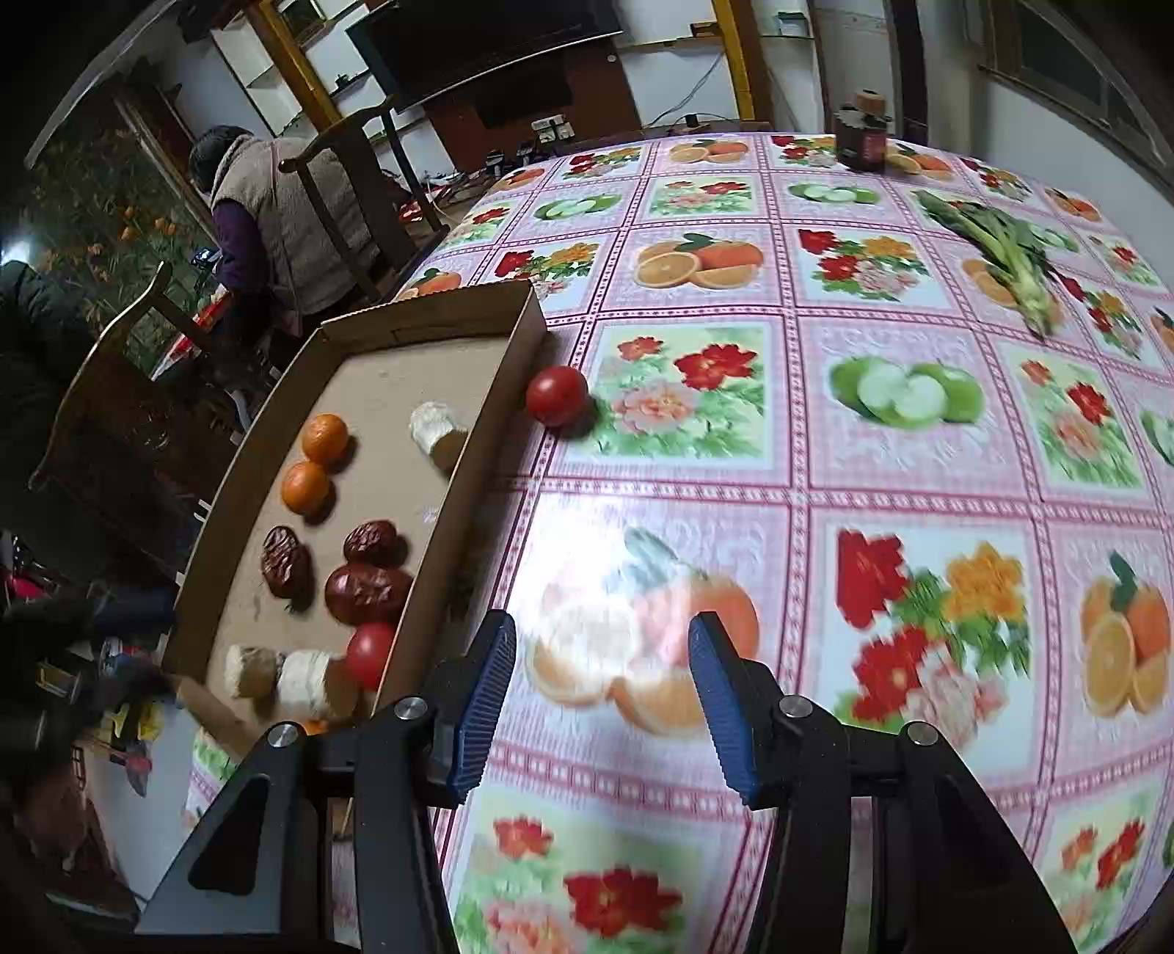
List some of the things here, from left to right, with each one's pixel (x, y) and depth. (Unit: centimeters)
1. dried red date: [285, 565], 20.4 cm
2. small orange: [305, 486], 22.9 cm
3. small orange: [325, 438], 24.5 cm
4. dried red date: [356, 594], 18.2 cm
5. wooden chair: [362, 166], 82.5 cm
6. red tomato: [369, 646], 16.9 cm
7. dried red date: [375, 542], 20.4 cm
8. cardboard box: [473, 350], 28.3 cm
9. red tomato: [556, 395], 21.4 cm

